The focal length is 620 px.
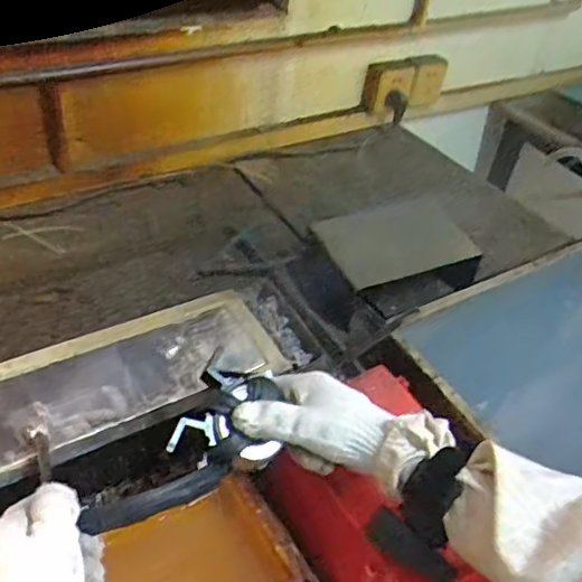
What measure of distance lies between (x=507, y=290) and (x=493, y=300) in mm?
120

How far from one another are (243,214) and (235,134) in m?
0.247

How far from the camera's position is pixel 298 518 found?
61.5 centimetres

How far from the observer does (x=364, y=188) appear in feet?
3.639

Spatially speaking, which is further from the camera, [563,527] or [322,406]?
[322,406]

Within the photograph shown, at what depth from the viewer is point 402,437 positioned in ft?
1.527

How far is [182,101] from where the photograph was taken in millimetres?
1115

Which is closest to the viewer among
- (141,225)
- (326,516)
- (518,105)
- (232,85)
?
(326,516)

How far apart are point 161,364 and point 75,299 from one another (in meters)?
0.237

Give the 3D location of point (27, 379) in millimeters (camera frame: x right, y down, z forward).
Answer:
(-264, 89, 623)

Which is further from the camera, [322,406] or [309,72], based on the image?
[309,72]

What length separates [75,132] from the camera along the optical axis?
1.033 meters

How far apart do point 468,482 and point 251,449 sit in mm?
175

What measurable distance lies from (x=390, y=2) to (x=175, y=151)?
0.485m

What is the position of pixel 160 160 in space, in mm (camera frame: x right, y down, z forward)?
(-239, -239, 1142)

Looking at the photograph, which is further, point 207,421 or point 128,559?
point 128,559

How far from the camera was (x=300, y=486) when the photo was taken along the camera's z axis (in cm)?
58.0

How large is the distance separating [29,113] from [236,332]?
53.1 cm

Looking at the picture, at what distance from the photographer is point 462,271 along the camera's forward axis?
951mm

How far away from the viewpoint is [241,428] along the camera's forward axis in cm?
48.3

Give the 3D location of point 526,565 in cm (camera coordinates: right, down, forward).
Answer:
(14.5, 16.9, 38.3)

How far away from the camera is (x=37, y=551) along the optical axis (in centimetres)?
36.0

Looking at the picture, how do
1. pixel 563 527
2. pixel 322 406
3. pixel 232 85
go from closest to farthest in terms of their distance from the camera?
pixel 563 527 < pixel 322 406 < pixel 232 85
